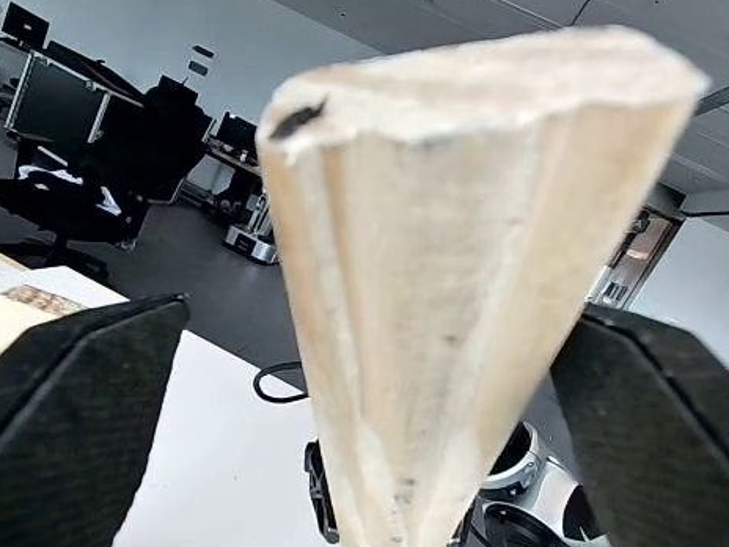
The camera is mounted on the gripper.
camera range to the spot at 563,40: 2.5 inches
the spot at 95,506 / the spot at 113,533 distance: 0.3 inches
closest to lens, the spot at 260,535 or the spot at 682,535: the spot at 682,535
depth of the spot at 95,506: 2.5 inches
the spot at 113,533 observed depth: 2.7 inches
the spot at 714,371 distance to camera: 2.4 inches
estimated depth of the spot at 417,356: 2.8 inches
